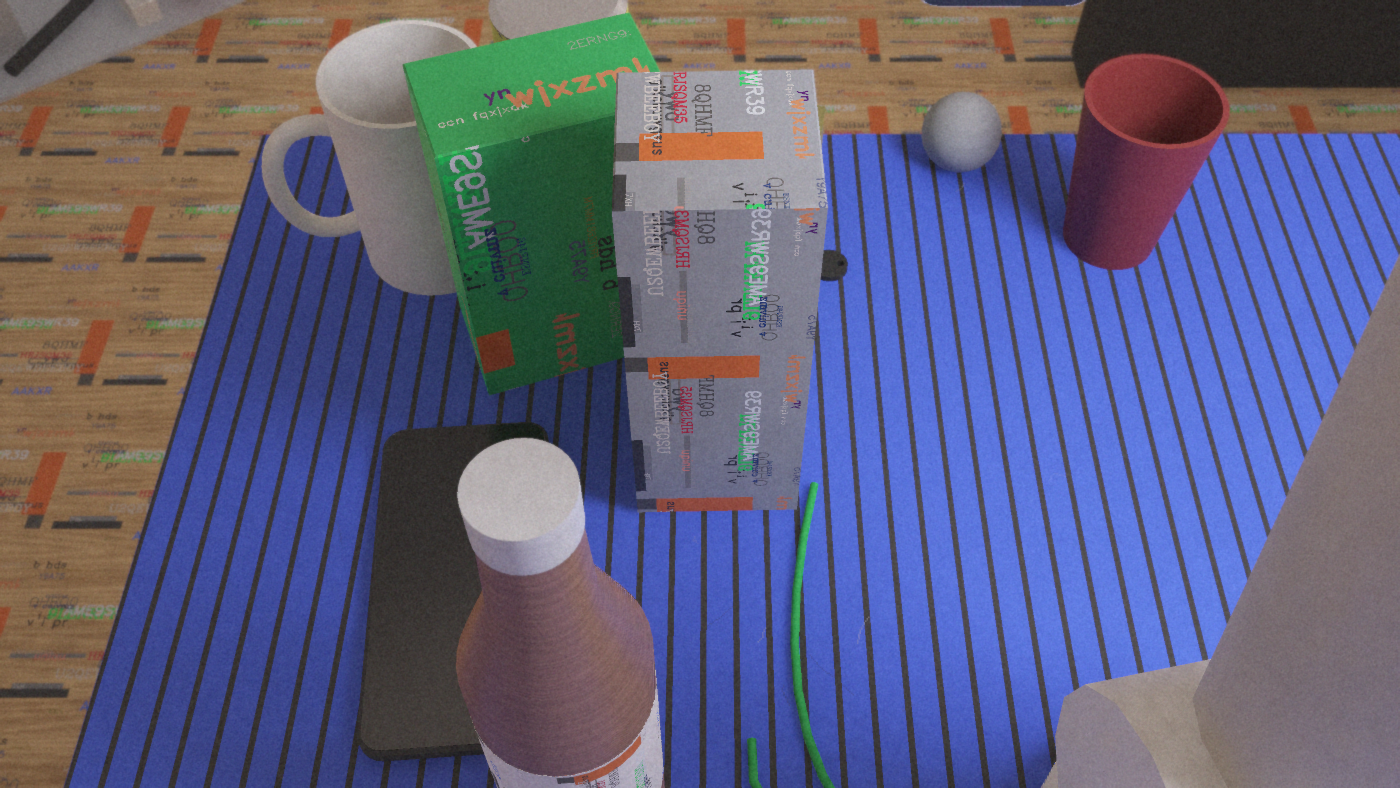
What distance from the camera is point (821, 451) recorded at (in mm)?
602

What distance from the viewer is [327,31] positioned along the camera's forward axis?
214.1cm

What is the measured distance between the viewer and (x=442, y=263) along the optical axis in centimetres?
64.3

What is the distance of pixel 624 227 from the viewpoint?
0.435 meters

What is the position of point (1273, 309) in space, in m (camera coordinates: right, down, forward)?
(0.290, -0.043, 0.652)

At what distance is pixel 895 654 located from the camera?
0.541 meters

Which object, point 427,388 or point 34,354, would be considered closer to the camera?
point 427,388

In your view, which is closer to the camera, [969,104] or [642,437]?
[642,437]

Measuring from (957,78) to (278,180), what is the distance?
1620 millimetres

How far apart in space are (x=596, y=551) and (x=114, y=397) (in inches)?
52.56

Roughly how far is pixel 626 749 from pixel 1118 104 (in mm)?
422

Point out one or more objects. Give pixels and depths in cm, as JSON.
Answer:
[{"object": "box", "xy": [718, 281], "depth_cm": 45.7}, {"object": "bottle", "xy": [551, 634], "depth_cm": 34.8}]

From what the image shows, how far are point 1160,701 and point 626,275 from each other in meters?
0.222

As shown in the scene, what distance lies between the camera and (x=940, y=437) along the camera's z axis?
60.6 centimetres

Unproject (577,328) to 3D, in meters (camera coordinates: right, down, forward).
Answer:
(-0.057, -0.031, 0.606)

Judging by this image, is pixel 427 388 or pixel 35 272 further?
pixel 35 272

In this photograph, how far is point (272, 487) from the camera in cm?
59.2

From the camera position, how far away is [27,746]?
1.410m
